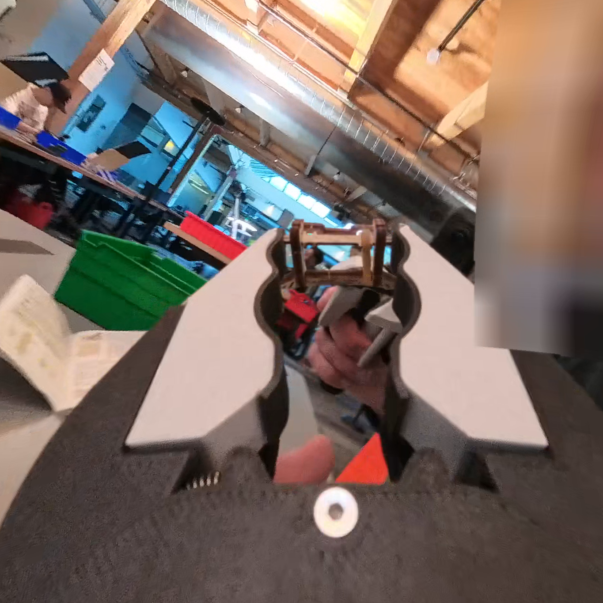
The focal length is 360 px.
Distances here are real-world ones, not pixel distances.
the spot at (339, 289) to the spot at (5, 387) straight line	28.7 cm
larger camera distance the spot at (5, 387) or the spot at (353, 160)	the spot at (353, 160)
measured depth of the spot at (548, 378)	7.0 cm
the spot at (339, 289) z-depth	24.7 cm
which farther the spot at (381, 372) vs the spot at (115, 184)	the spot at (115, 184)
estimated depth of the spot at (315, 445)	34.0 cm
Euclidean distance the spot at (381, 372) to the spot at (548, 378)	23.9 cm
